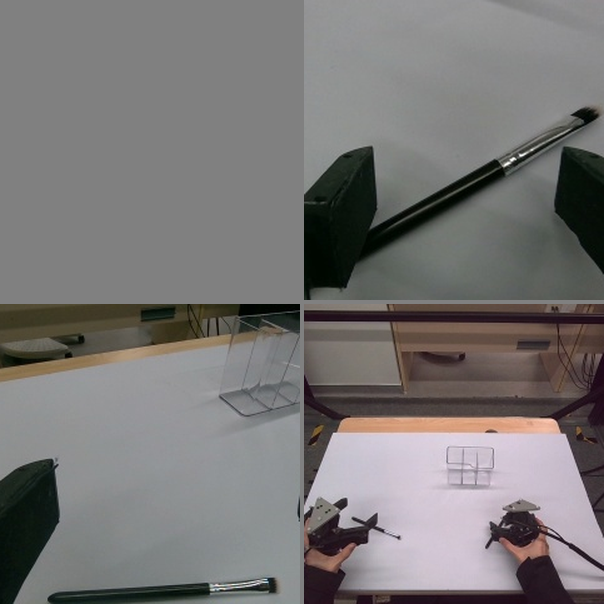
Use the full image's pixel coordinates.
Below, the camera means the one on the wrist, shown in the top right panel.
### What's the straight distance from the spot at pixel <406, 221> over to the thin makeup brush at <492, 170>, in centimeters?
3.7

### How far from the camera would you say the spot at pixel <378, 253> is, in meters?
0.099

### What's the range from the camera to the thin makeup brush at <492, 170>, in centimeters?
11.3

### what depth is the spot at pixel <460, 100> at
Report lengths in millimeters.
128

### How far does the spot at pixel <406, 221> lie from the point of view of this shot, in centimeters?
10.3

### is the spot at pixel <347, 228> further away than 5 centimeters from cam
Yep.

